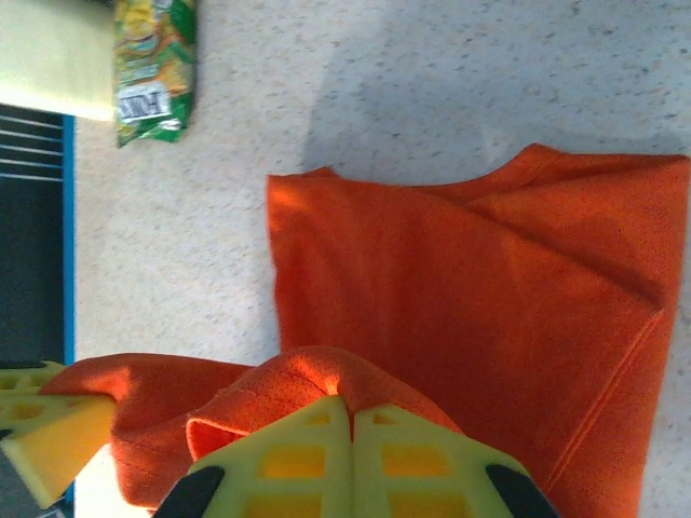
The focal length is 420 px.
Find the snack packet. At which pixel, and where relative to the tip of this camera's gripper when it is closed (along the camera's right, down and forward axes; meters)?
(157, 65), offset (-0.172, -0.212, 0.282)

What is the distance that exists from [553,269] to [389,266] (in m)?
0.09

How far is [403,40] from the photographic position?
0.809 feet

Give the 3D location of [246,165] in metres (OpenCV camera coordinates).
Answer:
(-0.081, -0.078, 0.339)

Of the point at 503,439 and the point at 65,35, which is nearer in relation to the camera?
the point at 503,439

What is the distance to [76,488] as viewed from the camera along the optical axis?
2.012 ft

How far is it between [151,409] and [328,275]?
141 millimetres

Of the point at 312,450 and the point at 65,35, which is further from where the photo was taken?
the point at 65,35

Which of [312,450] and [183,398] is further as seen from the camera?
[183,398]

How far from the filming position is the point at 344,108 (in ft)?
0.90

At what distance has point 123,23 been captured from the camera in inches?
15.81

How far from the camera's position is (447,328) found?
0.23 meters

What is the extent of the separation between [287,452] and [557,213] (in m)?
0.17

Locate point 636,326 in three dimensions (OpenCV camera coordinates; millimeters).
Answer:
(119, 26, 173)

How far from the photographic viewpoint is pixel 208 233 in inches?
14.77

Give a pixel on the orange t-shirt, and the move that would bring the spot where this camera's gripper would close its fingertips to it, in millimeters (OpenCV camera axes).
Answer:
[464,291], offset (60, -20, 126)

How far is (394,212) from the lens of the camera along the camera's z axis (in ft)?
0.78

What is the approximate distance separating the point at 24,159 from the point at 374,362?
59.1 cm

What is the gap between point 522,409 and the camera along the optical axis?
207mm
